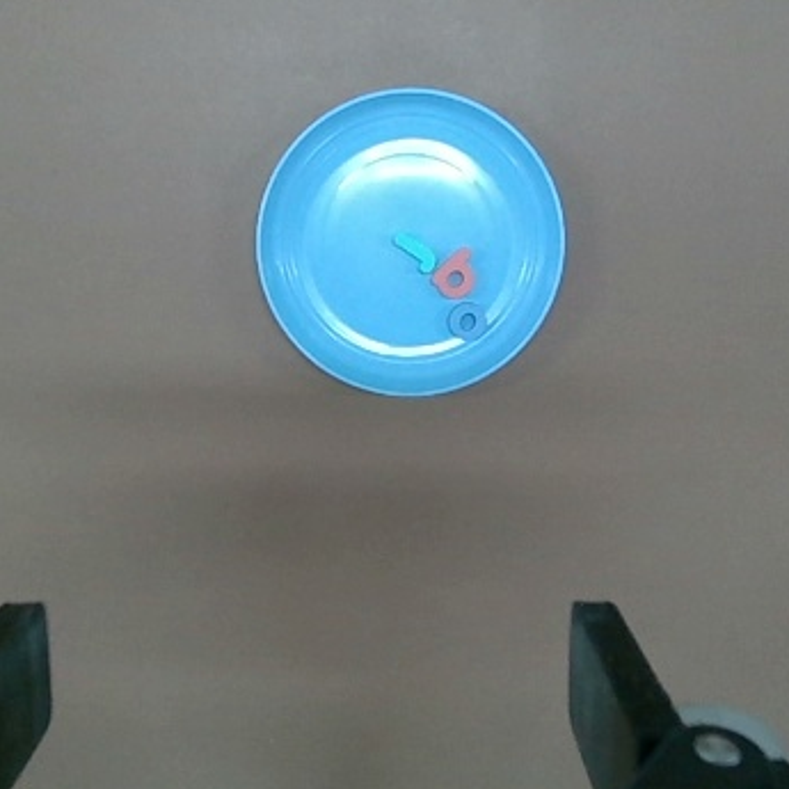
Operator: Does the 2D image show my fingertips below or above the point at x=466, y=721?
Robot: above
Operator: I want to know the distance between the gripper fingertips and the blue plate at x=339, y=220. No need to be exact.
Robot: roughly 43 cm
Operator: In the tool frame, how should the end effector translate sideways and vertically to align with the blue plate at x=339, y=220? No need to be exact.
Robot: left 1 cm / up 7 cm
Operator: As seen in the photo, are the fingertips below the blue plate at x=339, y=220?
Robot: yes
